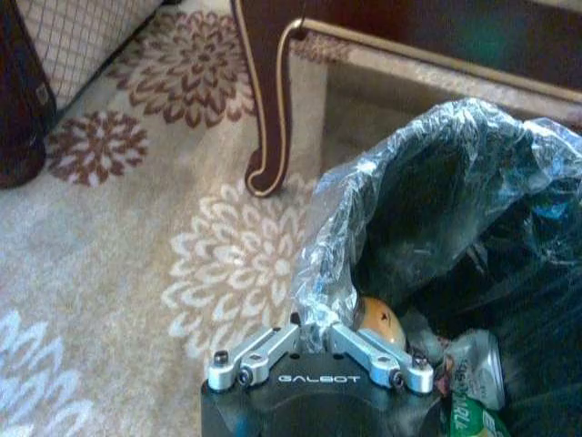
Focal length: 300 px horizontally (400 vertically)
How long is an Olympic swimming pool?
An Olympic swimming pool is 50 metres long.

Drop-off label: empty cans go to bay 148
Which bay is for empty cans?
Empty cans go to bay 148.

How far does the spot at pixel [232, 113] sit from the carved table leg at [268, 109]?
distance from the carved table leg at [268, 109] to the spot at pixel [232, 113] is roughly 0.310 m

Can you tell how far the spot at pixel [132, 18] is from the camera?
The distance between the lens and the spot at pixel [132, 18] is 0.939 m.

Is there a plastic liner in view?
Yes, a clear plastic liner is in view.

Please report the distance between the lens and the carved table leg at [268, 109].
The carved table leg at [268, 109] has a depth from the camera of 0.643 m.

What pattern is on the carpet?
Large flower-like petal bursts

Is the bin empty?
No, there are items inside the bin.

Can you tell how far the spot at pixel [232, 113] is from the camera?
The spot at pixel [232, 113] is at a depth of 0.913 m.

